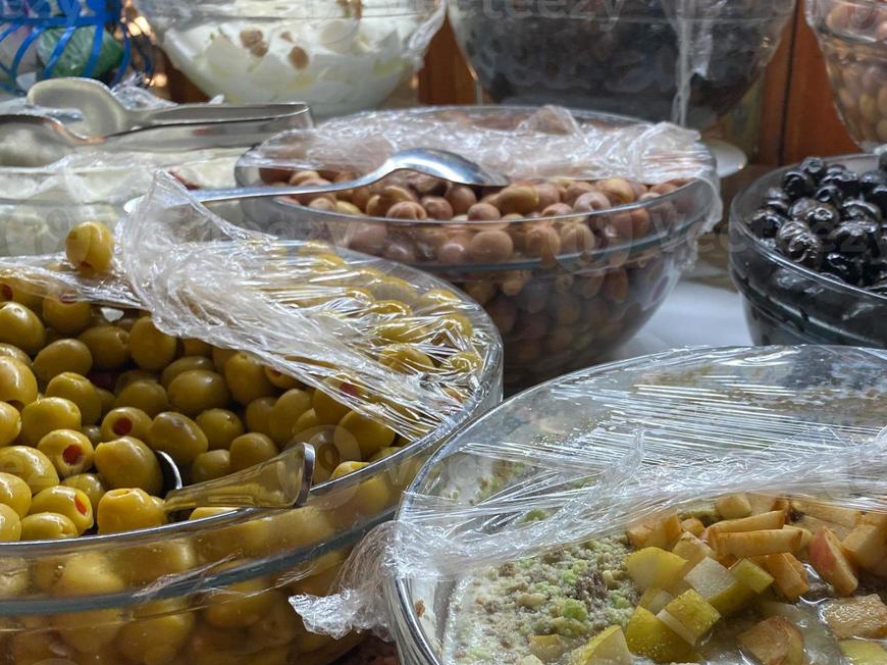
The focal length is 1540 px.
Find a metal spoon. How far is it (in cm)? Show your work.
Position in the image: (388, 165)
Edge pixels: (189, 195), (503, 176)
Size in the image = sqrt((503 - 189)^2 + (195 - 176)^2) = 315 px
Actual size: about 16.9 cm
Distance = focal length * actual size / size in the image = 1540 * 16.9 / 315 = 82.6 cm
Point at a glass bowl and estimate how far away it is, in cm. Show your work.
Position in the image: (528, 284)
Edge pixels: (245, 212), (676, 280)
Size in the image = sqrt((676 - 245)^2 + (280 - 212)^2) = 436 px
Actual size: about 22.2 cm
Distance = focal length * actual size / size in the image = 1540 * 22.2 / 436 = 78.4 cm
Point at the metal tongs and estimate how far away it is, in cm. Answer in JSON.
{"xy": [122, 125], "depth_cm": 96.0}
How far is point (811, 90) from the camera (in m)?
1.172
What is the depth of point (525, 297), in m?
0.767
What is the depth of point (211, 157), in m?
0.933
